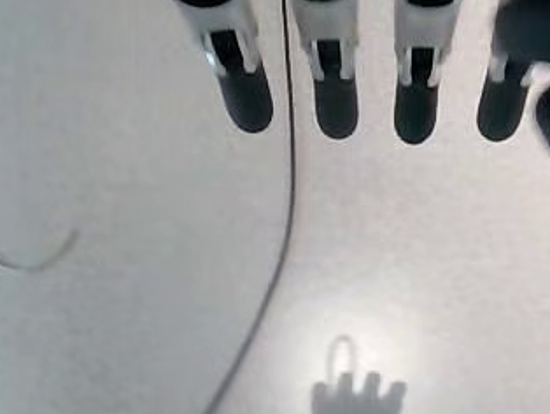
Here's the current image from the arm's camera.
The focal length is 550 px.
camera range to the surface at <256, 216> (cm): 56.2
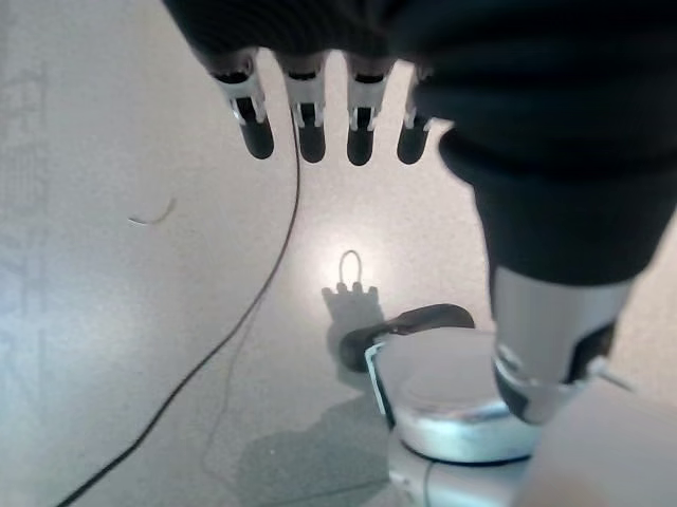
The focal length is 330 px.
camera range to the surface at <15, 148> (cm): 56.5
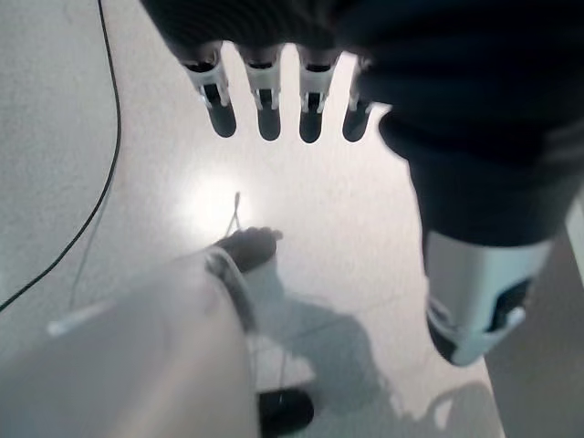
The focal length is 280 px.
camera range to the surface at <392, 240> (cm): 58.1
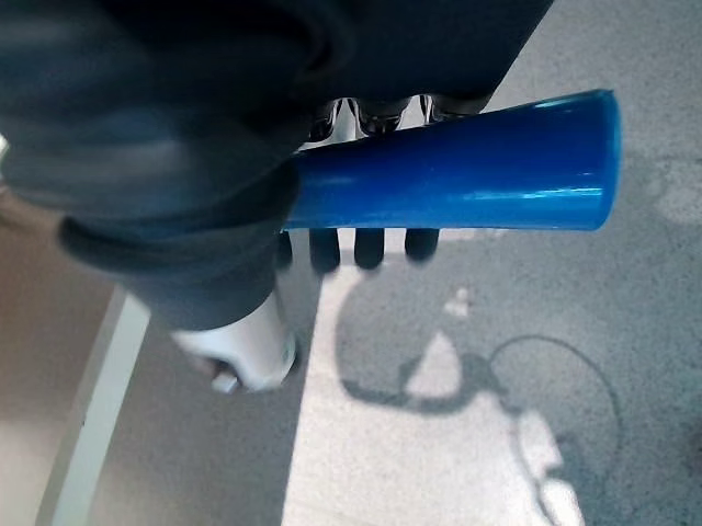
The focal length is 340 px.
camera range to the surface at <450, 23> (cm): 6.2
